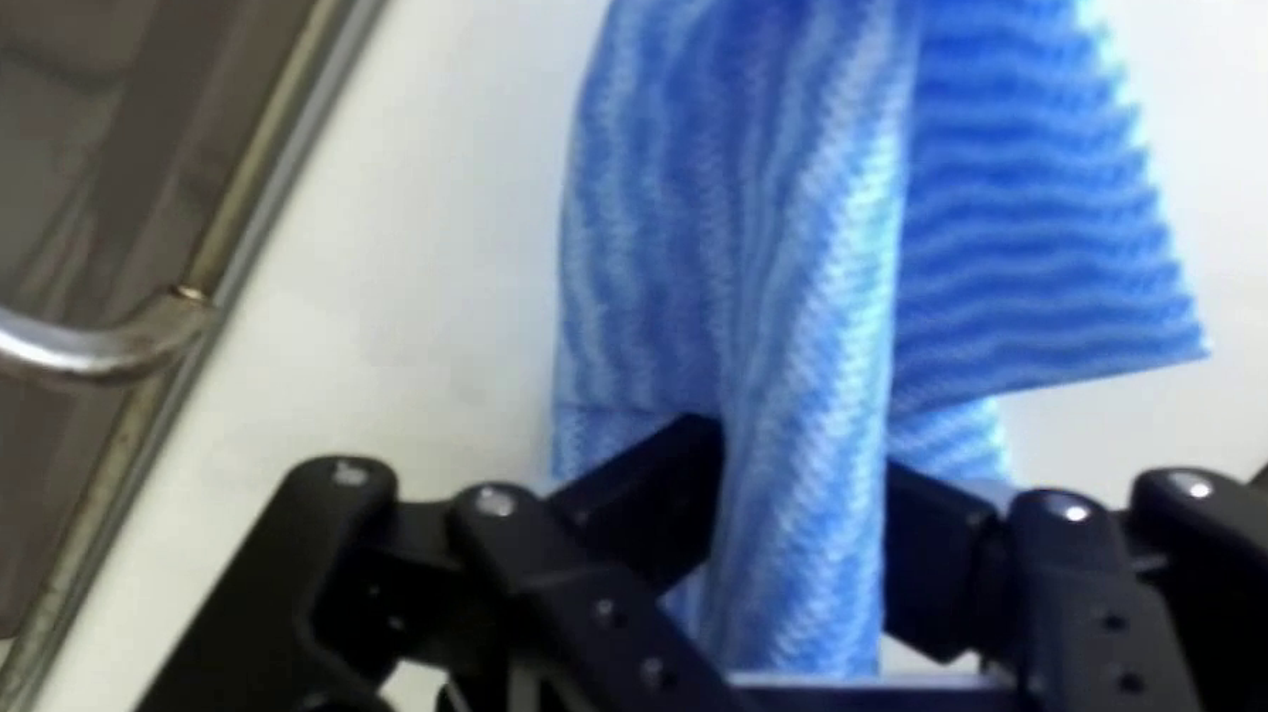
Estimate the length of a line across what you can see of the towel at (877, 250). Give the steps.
Real size ≈ 7.9 cm
Edge pixels: (558, 238), (1178, 262)
Size in the image = √((1178 - 558)² + (262 - 238)²) = 620 px
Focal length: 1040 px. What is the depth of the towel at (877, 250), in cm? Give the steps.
Distance = focal length · real size / size in the image = 1040 · 7.9 / 620 = 13.3 cm
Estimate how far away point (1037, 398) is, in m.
0.174
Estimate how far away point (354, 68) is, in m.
0.152
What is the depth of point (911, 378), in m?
0.152
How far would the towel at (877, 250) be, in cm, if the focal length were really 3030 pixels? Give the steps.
Distance = focal length · real size / size in the image = 3030 · 7.9 / 620 = 38.6 cm
